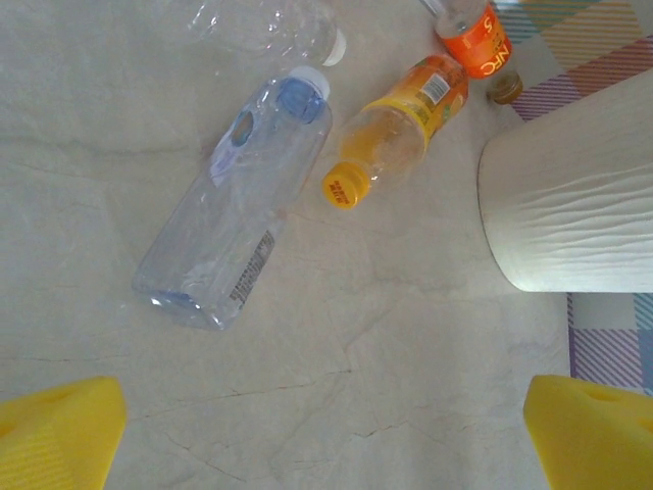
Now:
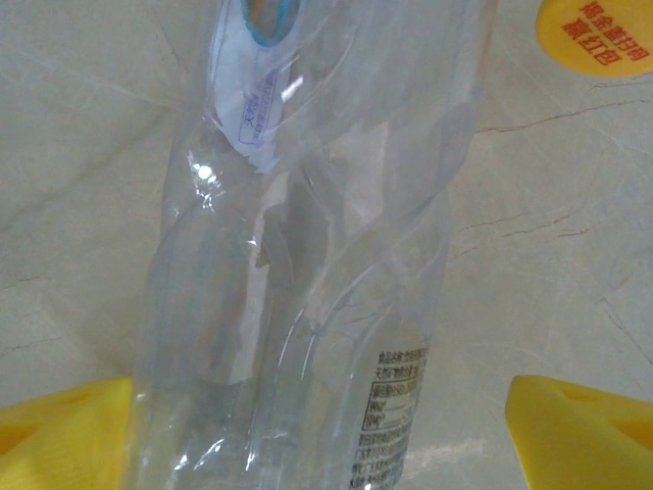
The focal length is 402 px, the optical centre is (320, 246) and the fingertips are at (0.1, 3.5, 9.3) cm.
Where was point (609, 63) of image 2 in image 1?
[339, 202]
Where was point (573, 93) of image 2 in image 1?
[329, 215]
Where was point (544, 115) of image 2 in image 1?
[318, 219]
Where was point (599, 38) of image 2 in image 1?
[338, 192]
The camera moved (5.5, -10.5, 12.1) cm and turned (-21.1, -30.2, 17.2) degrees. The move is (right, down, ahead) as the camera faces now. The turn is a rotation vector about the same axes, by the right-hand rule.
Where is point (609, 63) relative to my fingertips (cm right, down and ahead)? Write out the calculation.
In image 1: (339, 202)
Lens distortion: small
Corrected for the turn = (339, 202) rotated by (21.1, 30.2, -17.2) degrees = (551, -34)
Disparity in y = -34 - 63 = -97 px
Pixels from centre = -34 - 246 = -280 px
Depth = (focal length * move down - pixels from centre * move ahead) / disparity = (402 * (-10.5) - (-280) * 12.1) / (-97) = (-4221 - (-3388)) / (-97) = -833 / (-97) = 8.6 cm
Right of the camera = (x - centre x) * depth / focal length = (609 - 320) * 8.6 / 402 = 6.2 cm
Down from the camera = (y - centre y) * depth / focal length = (63 - 246) * 8.6 / 402 = -3.9 cm
From the fingertips = (right, down, depth) - fingertips = (6.2, -3.9, 8.6) - (0.1, 3.5, 9.3) = (6.1, -7.4, -0.7) cm
Would the fingertips close on that exact spot? no
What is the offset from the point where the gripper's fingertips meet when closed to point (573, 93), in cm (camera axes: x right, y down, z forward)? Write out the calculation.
In image 1: (329, 215)
Lens distortion: small
Corrected for the turn = (329, 215) rotated by (21.1, 30.2, -17.2) degrees = (540, -8)
Disparity in y = -8 - 93 = -101 px
Pixels from centre = -8 - 246 = -254 px
Depth = (focal length * move down - pixels from centre * move ahead) / disparity = (402 * (-10.5) - (-254) * 12.1) / (-101) = (-4221 - (-3073.4)) / (-101) = -1147.6 / (-101) = 11.4 cm
Right of the camera = (x - centre x) * depth / focal length = (573 - 320) * 11.4 / 402 = 7.2 cm
Down from the camera = (y - centre y) * depth / focal length = (93 - 246) * 11.4 / 402 = -4.3 cm
From the fingertips = (right, down, depth) - fingertips = (7.2, -4.3, 11.4) - (0.1, 3.5, 9.3) = (7.1, -7.8, 2.1) cm
Would the fingertips close on that exact spot? no
